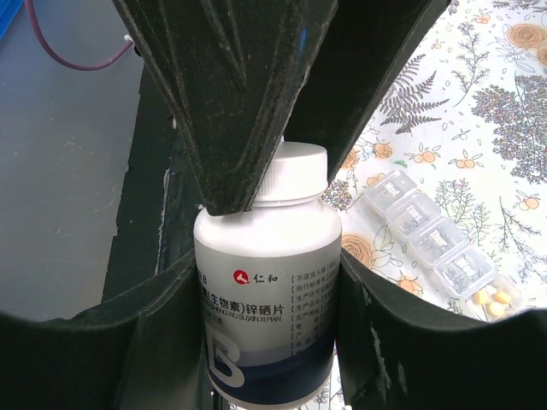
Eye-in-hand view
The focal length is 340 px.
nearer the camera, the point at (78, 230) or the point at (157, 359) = point at (157, 359)
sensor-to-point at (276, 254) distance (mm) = 93
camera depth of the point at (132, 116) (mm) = 428
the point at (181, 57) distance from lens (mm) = 82
